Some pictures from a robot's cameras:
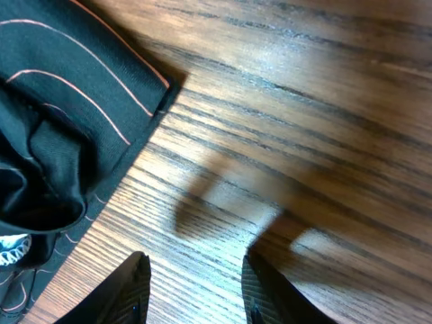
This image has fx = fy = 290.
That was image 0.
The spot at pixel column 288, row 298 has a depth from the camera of 6.4 centimeters.
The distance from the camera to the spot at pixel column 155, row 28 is 7.6 centimeters.
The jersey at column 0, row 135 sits 9.6 centimeters from the camera.
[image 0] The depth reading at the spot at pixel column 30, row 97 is 8.8 centimeters.
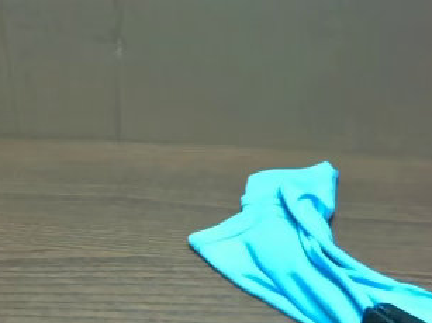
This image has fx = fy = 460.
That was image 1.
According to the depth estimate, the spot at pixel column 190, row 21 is 56.6 centimeters from the camera.
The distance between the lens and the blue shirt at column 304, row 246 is 39.5 centimeters.
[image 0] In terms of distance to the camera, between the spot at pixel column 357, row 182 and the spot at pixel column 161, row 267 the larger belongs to the spot at pixel column 161, row 267.
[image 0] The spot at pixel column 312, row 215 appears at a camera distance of 8.3 centimeters.
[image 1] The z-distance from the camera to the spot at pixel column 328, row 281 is 35.9 centimeters.
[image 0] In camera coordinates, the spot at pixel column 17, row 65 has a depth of 8.4 centimeters.
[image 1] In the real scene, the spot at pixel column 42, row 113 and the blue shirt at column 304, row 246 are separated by 40.7 centimeters, point to point.
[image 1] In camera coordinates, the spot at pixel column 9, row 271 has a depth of 36.9 centimeters.
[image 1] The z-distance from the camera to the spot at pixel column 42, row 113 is 61.3 centimeters.
